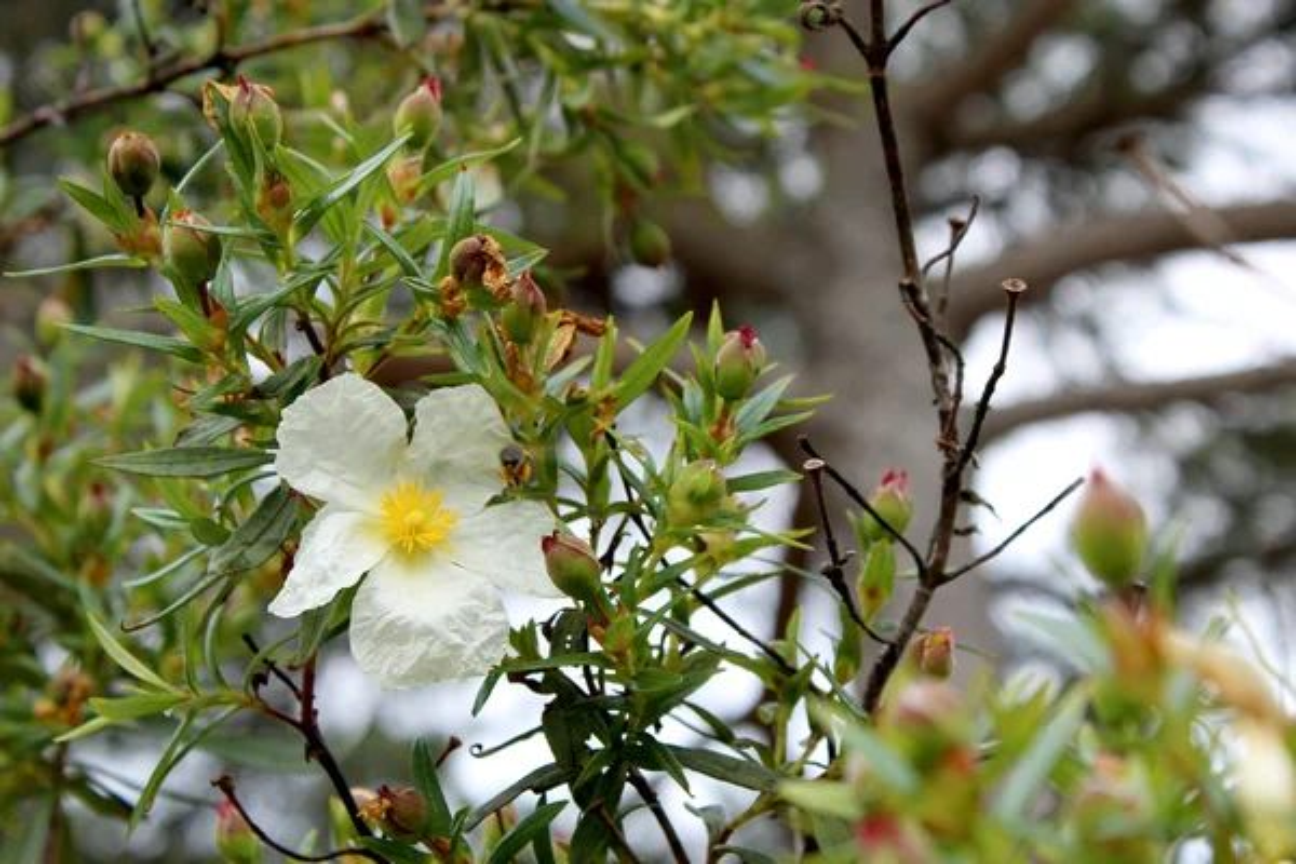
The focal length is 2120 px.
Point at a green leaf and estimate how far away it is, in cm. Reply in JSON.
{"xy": [186, 461], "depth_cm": 41.0}
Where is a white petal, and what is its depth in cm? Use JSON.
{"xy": [426, 623], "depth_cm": 39.1}
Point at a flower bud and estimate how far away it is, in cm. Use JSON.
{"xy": [1109, 532], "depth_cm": 30.6}
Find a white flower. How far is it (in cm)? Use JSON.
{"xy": [409, 528], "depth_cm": 40.2}
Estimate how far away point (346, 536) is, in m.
0.40
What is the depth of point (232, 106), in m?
0.42
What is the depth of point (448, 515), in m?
0.41
